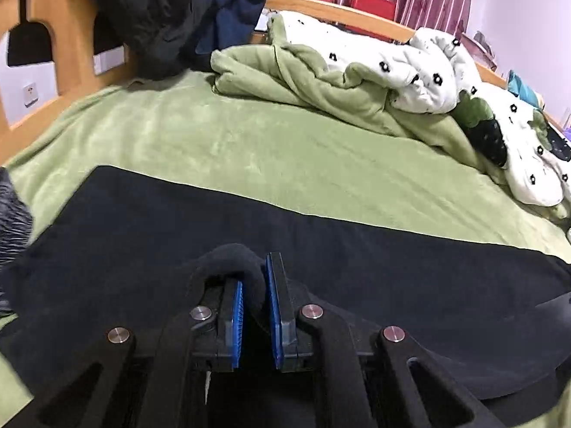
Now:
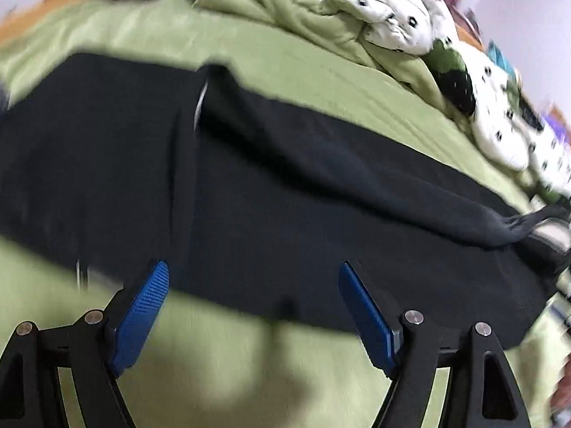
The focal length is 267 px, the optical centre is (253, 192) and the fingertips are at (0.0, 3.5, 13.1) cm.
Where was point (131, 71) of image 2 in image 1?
[158, 191]
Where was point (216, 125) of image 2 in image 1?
[252, 266]
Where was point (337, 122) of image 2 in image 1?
[376, 233]
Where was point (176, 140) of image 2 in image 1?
[214, 287]
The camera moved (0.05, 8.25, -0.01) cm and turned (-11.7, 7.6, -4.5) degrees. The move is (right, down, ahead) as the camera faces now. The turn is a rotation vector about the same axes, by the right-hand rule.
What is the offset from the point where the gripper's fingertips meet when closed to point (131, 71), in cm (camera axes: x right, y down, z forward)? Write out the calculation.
Same point in image 1: (158, 191)
Lens distortion: too large to triangulate
Estimated depth ≈ 26.1 cm
Right of the camera ≈ -14.1 cm
Down from the camera ≈ -14.0 cm
From the fingertips = (right, down, depth) - fingertips = (-14.1, -14.0, 26.1) - (0.0, 3.5, 13.1) = (-14.1, -17.5, 13.0) cm
Would closing now pinch that exact spot? no
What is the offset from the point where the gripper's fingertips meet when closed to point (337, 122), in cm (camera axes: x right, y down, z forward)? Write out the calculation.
Same point in image 1: (376, 233)
Lens distortion: too large to triangulate
Estimated depth ≈ 31.1 cm
Right of the camera ≈ 10.3 cm
Down from the camera ≈ -8.7 cm
From the fingertips = (right, down, depth) - fingertips = (10.3, -8.7, 31.1) - (0.0, 3.5, 13.1) = (10.3, -12.2, 18.0) cm
Would closing now pinch that exact spot? no
